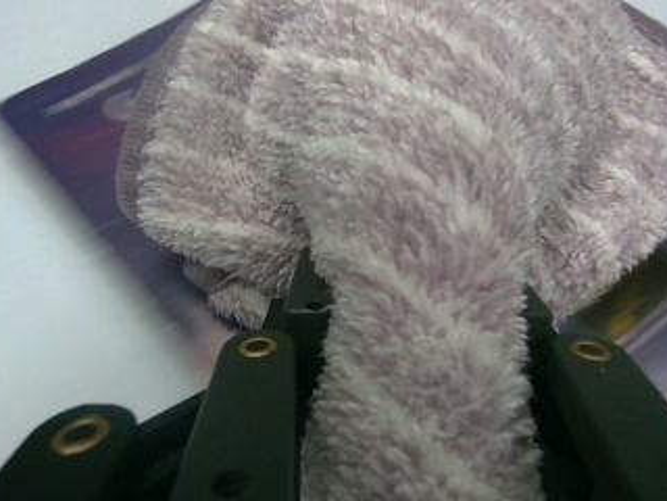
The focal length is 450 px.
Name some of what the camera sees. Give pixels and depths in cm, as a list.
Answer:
- cloth (432, 209): 7.2 cm

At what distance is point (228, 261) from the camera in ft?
0.334

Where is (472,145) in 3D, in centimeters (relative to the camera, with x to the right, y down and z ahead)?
(2.3, -1.8, 7.6)

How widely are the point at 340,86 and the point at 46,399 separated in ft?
0.359

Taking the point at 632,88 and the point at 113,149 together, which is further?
the point at 113,149

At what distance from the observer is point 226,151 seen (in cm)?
10.3

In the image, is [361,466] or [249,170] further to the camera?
[249,170]

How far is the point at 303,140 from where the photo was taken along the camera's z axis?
0.087m

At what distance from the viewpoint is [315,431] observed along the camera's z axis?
0.071 m

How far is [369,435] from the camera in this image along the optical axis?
6.4cm

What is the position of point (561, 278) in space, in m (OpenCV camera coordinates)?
(0.051, 0.006, 0.098)

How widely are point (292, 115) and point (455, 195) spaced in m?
0.037

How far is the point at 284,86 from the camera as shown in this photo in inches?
3.61

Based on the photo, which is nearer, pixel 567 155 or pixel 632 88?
pixel 567 155

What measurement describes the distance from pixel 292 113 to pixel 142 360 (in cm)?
7.9

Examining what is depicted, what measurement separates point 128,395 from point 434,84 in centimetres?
10.6

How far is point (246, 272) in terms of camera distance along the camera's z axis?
103 millimetres

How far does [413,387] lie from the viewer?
6.4 centimetres
